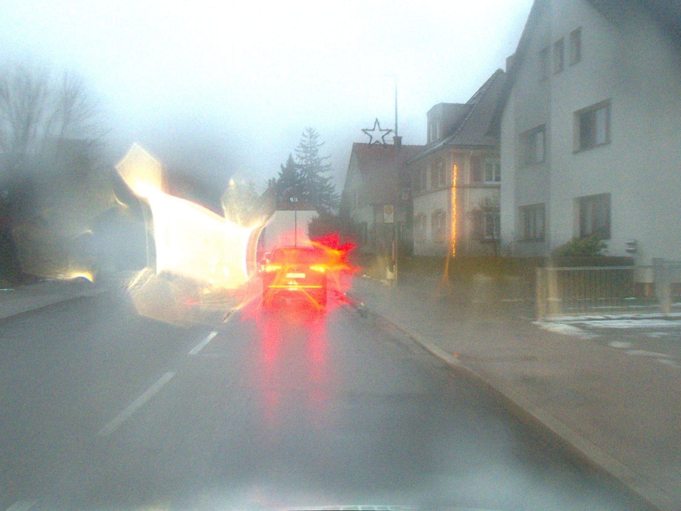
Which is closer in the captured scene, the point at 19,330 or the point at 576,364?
the point at 576,364

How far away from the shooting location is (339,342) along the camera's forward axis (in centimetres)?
1169

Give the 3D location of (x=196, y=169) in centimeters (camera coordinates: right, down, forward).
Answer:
(-489, -278, 2328)

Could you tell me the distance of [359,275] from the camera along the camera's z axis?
37474 mm

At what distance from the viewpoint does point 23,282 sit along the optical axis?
29677mm

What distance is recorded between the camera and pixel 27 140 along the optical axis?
37167 millimetres

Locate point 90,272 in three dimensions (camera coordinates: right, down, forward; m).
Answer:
(-11.91, 0.76, 32.79)

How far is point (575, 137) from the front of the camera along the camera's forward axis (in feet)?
77.1

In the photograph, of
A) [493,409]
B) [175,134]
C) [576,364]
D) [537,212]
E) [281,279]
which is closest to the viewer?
[493,409]

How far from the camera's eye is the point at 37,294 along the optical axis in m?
24.2

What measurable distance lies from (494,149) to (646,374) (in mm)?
29511

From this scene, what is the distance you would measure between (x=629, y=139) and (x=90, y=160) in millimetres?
27854

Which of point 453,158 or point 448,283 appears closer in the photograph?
point 448,283

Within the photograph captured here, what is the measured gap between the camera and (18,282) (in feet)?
96.3

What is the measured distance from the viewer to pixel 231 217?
23.6 m

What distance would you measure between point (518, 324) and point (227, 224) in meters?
12.9

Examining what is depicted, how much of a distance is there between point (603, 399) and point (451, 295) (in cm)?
1373

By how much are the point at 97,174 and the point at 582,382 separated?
3586 centimetres

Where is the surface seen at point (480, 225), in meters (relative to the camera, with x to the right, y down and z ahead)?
(7.41, -1.49, 36.35)

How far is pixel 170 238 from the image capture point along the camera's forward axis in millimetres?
23066

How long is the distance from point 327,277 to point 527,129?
12893 mm

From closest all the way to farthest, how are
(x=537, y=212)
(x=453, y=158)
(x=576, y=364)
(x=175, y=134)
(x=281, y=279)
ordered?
(x=576, y=364) < (x=281, y=279) < (x=175, y=134) < (x=537, y=212) < (x=453, y=158)

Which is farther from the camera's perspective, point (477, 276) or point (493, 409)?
point (477, 276)
